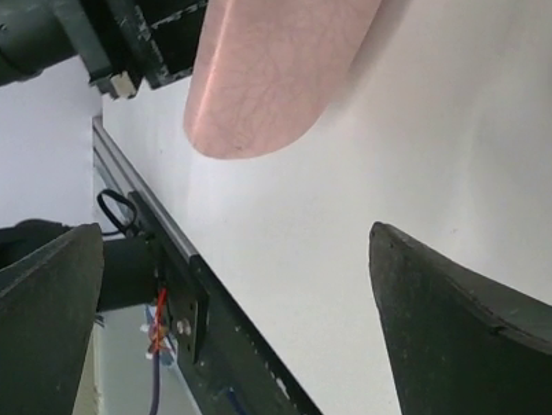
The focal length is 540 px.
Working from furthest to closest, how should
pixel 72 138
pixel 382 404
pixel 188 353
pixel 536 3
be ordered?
1. pixel 72 138
2. pixel 188 353
3. pixel 382 404
4. pixel 536 3

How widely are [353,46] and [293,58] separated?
25 millimetres

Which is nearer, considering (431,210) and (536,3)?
(536,3)

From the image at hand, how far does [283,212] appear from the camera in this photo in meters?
0.328

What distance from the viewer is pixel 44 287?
10.6 centimetres

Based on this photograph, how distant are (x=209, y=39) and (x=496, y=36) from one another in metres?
0.096

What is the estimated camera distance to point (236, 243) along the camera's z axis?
39.0 cm

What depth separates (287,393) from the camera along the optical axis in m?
0.344

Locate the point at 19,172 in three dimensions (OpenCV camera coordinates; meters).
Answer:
(-0.347, -0.048, 0.708)

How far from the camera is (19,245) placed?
0.430 metres

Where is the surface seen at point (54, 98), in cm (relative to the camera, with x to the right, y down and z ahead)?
(-29.2, -14.4, 68.6)

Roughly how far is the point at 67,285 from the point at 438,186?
0.485ft

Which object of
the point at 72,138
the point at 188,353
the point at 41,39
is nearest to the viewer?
the point at 41,39

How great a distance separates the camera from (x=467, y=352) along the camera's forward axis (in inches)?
3.65

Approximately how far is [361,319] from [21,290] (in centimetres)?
20.2

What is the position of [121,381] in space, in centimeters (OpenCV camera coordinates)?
(-21.4, 23.6, 75.1)

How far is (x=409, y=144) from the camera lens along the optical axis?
229mm

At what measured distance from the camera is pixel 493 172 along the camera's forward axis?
0.195 meters

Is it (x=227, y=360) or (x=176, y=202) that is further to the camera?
(x=176, y=202)

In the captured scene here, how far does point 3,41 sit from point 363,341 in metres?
0.210

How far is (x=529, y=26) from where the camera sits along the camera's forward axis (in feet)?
0.572

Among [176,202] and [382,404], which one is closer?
[382,404]

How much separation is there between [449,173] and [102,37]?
13.9cm
